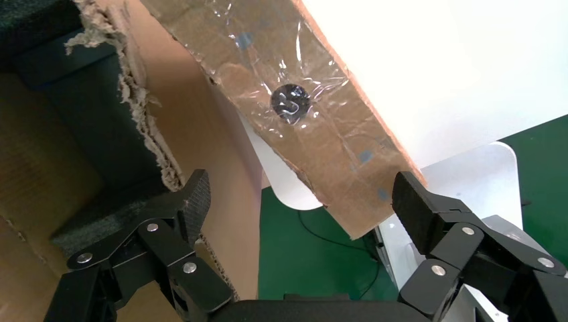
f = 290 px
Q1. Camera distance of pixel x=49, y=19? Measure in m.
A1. 0.325m.

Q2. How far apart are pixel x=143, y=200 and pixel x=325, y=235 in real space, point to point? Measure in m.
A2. 1.124m.

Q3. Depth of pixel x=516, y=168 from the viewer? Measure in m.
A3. 0.853m.

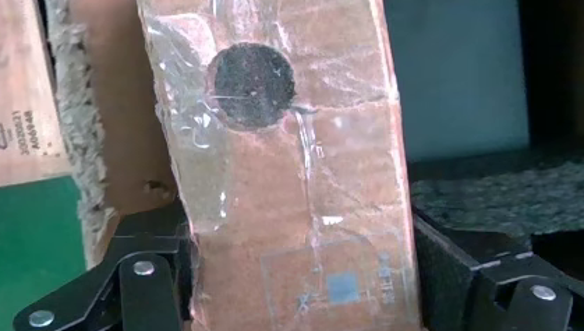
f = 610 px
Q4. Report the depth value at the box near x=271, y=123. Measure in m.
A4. 0.137m.

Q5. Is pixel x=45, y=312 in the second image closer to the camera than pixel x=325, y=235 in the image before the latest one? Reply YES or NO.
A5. YES.

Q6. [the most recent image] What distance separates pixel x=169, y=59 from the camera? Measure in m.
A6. 0.134m.

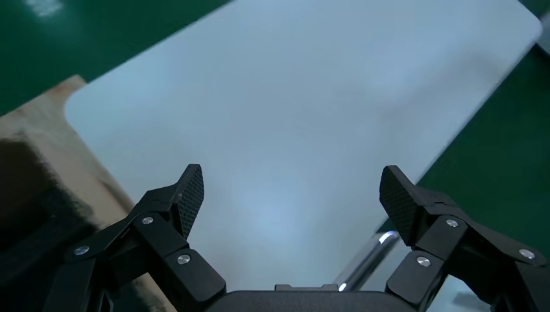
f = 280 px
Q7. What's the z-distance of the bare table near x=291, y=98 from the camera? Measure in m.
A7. 0.592m.

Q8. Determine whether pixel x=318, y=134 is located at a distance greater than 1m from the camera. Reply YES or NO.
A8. NO.

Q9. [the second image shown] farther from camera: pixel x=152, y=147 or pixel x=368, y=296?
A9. Pixel x=152, y=147.

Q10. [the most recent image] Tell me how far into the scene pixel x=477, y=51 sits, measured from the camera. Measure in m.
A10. 0.734m.

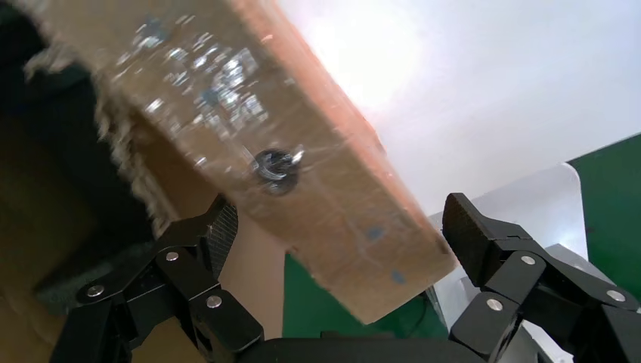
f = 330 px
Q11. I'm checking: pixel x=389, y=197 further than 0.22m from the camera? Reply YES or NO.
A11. NO.

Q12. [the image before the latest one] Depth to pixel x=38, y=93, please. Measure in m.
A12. 0.472m.

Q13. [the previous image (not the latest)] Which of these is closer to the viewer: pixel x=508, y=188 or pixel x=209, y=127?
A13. Pixel x=209, y=127.

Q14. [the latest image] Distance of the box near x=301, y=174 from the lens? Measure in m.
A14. 0.129m.

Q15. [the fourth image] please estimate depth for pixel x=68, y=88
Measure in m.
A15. 0.419m.

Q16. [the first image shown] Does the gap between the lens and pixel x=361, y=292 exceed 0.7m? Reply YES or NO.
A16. YES.

